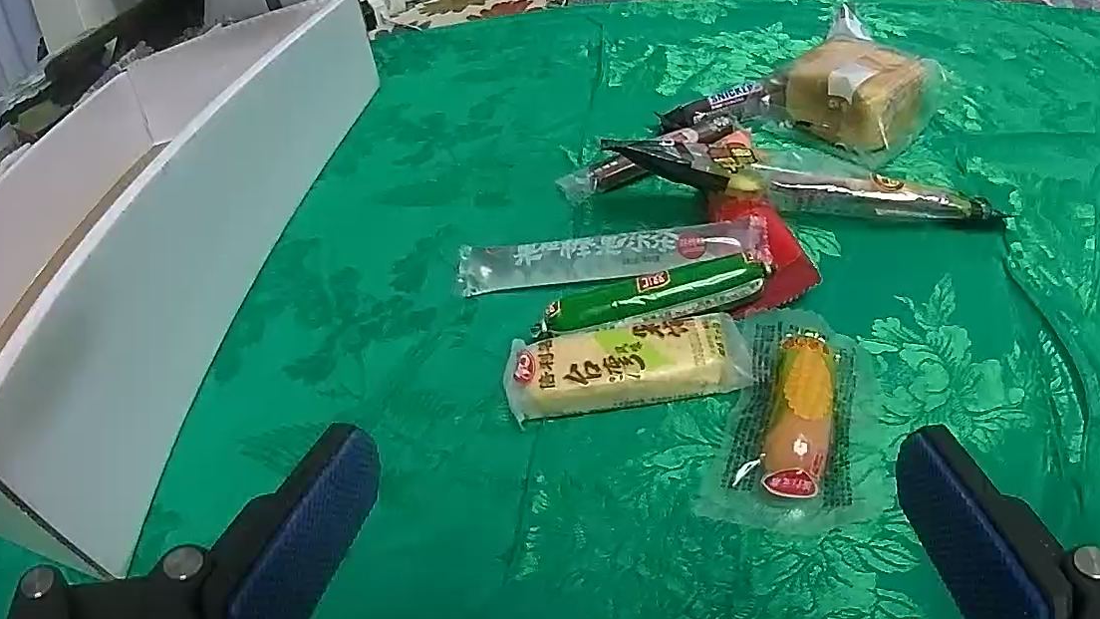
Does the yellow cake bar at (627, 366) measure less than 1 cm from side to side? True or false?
false
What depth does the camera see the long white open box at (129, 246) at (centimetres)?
21.2 cm
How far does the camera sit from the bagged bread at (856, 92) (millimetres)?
333 mm
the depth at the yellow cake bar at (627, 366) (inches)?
9.1 in
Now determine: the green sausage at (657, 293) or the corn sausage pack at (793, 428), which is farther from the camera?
the green sausage
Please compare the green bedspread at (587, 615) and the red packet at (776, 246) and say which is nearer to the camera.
the green bedspread
